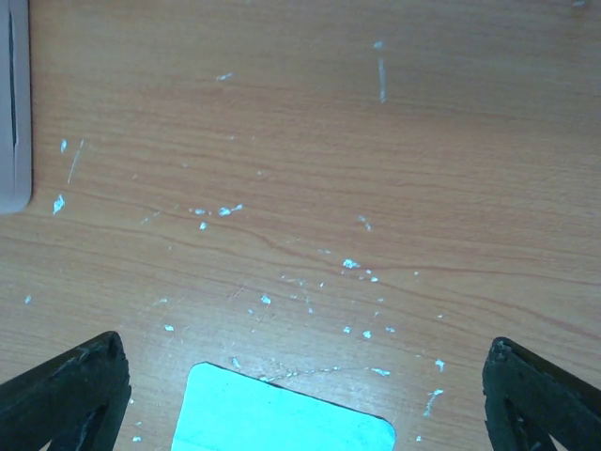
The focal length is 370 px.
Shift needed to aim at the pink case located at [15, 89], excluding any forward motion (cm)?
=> left by 17.7 cm / up by 4.3 cm
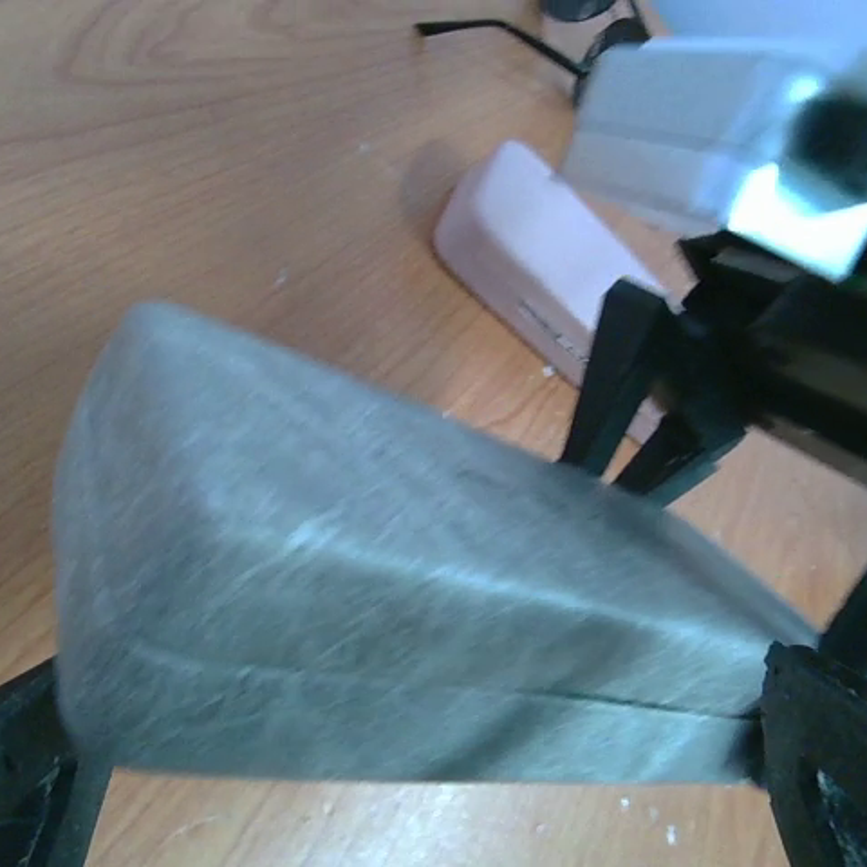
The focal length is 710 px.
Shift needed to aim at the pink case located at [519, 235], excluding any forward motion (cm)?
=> right by 3.5 cm / up by 2.5 cm
